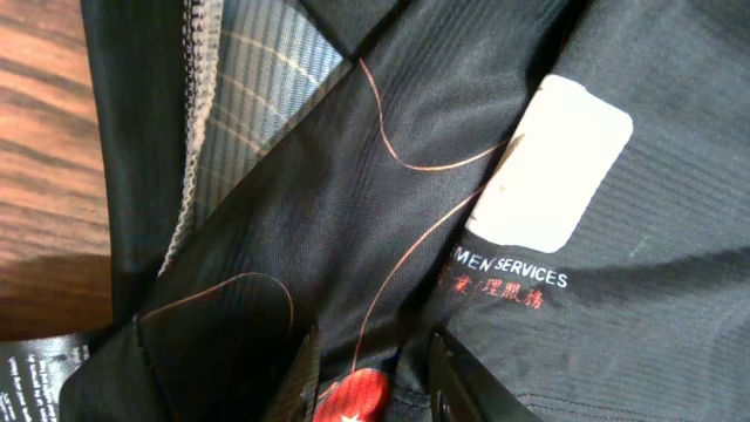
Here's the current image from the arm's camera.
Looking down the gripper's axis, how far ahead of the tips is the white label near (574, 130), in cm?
2.2
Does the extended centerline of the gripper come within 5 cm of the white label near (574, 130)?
no
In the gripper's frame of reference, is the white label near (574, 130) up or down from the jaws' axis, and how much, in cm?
4.9 up
